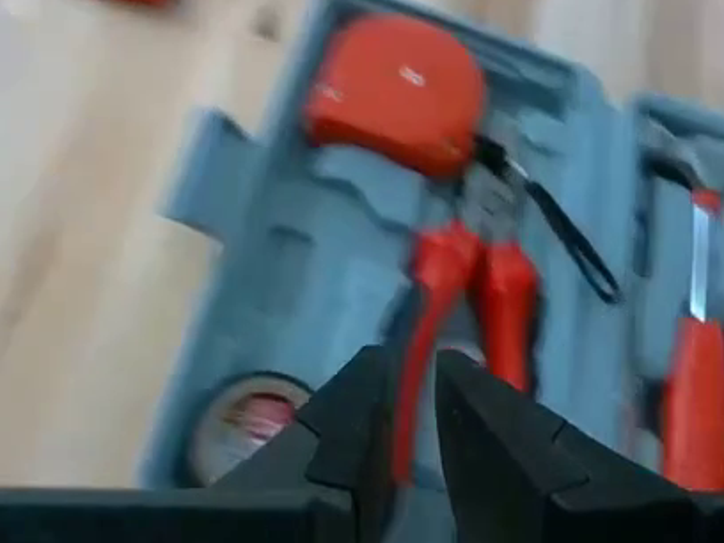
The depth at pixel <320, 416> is 0.076 m.
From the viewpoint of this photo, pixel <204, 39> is 0.235 m away.
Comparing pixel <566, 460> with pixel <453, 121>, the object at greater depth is pixel <453, 121>.
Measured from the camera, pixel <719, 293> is 0.225 m away.
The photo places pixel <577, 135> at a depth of 0.230 m.
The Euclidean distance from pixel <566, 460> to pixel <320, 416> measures 0.031 m.
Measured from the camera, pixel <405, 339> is 0.192 m away.
